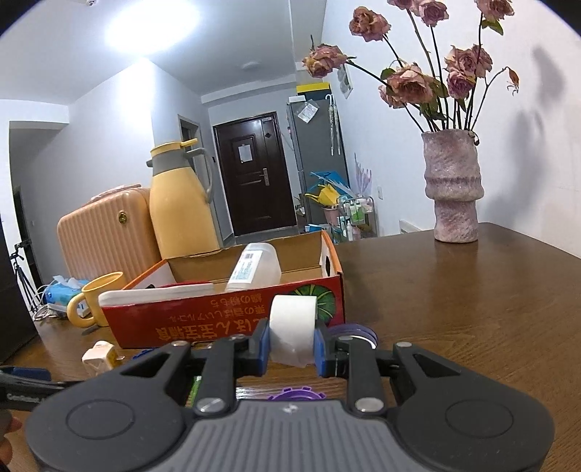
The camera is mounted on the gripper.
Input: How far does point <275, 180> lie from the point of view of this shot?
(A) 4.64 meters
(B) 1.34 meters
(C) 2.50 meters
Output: (A) 4.64 meters
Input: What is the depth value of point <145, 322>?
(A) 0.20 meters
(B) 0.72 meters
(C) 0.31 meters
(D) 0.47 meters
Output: (C) 0.31 meters
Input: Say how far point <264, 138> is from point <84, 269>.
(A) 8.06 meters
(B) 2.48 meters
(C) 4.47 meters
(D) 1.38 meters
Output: (C) 4.47 meters
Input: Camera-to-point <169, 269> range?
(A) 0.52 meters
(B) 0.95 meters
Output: (A) 0.52 meters
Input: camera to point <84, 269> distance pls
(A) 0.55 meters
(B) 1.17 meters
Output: (A) 0.55 meters
